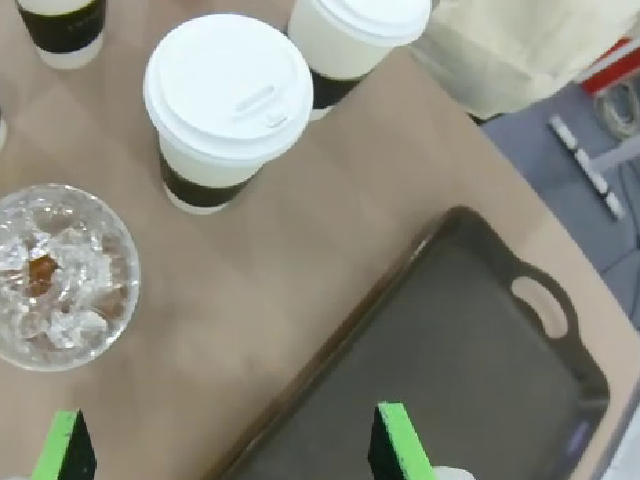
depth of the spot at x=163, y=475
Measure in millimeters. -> Roughly 339 millimeters.
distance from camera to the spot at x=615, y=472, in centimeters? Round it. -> Roughly 142 centimeters.
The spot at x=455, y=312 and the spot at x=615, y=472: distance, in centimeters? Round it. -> Roughly 155 centimeters.
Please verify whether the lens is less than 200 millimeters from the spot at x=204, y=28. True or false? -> False.
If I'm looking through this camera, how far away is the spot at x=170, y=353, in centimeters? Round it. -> Roughly 36 centimeters.
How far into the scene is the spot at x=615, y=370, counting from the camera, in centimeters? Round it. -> Roughly 52 centimeters.
